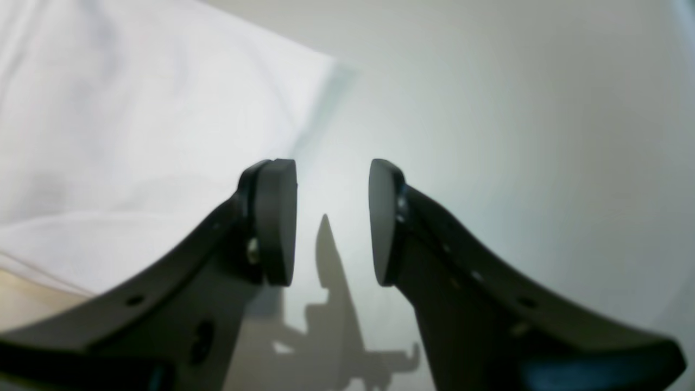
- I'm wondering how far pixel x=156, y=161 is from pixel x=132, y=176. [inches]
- The distance is about 0.6 in.
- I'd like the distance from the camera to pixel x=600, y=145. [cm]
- 23.8 cm from the camera.
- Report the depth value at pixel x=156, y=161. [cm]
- It's about 17.3 cm away.
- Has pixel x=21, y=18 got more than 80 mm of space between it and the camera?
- Yes.
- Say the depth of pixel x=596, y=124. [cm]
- That's 24.0 cm.
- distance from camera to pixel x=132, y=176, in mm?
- 169 mm.
